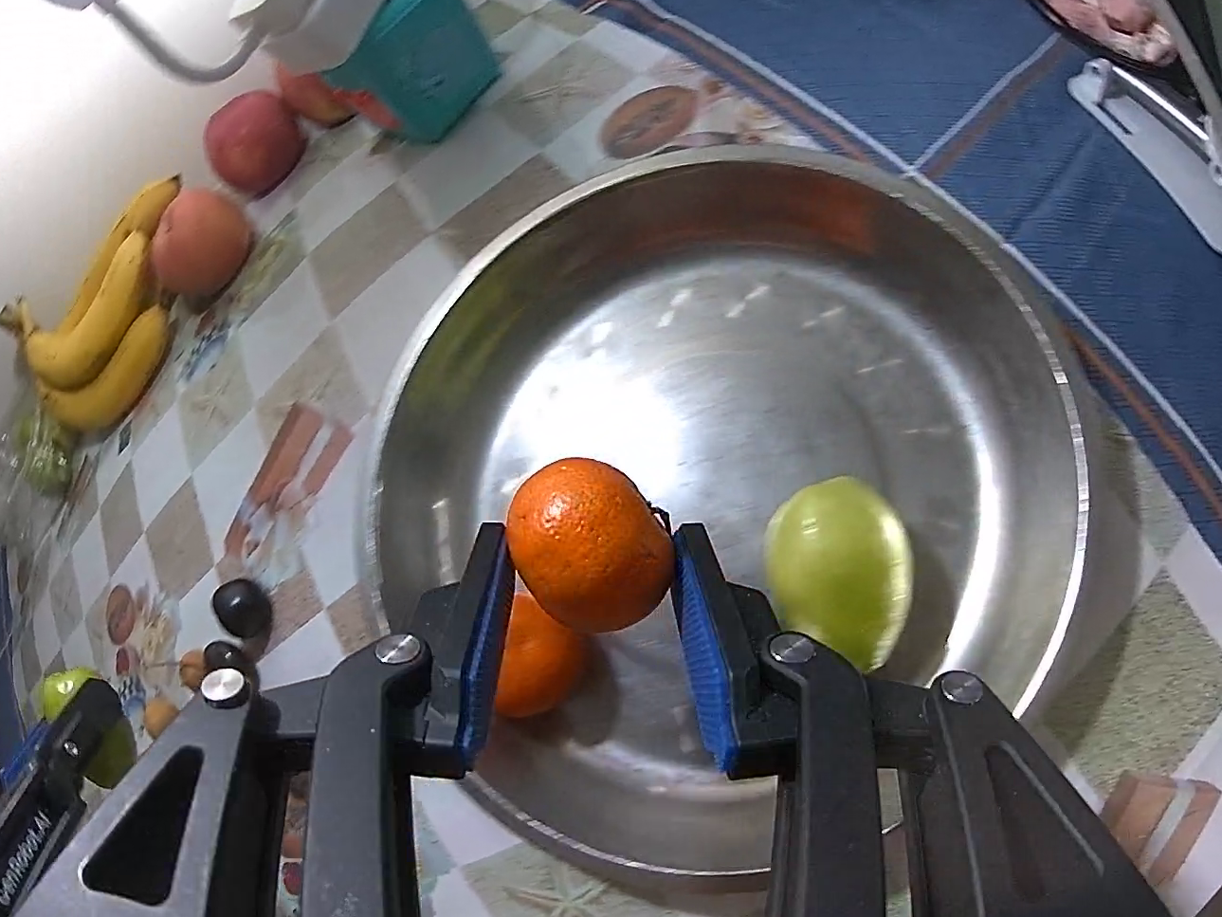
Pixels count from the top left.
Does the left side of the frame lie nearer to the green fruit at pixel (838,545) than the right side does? no
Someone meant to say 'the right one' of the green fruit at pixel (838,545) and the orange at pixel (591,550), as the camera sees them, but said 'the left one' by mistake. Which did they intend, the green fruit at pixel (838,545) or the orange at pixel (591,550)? the green fruit
